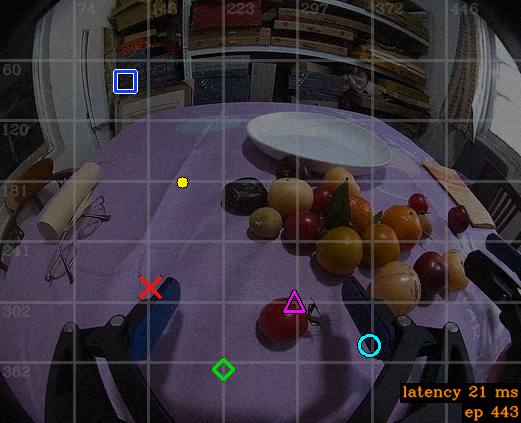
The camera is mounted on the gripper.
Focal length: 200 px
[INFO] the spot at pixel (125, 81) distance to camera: 99.8 cm
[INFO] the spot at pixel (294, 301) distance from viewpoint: 11.5 cm
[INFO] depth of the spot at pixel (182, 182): 24.6 cm
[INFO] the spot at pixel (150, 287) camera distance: 14.0 cm
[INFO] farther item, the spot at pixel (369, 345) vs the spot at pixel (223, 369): the spot at pixel (223, 369)
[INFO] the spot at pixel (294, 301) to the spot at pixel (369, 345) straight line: 5.5 cm
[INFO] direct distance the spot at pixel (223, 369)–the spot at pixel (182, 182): 22.1 cm
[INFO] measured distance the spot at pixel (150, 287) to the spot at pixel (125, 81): 173.2 cm
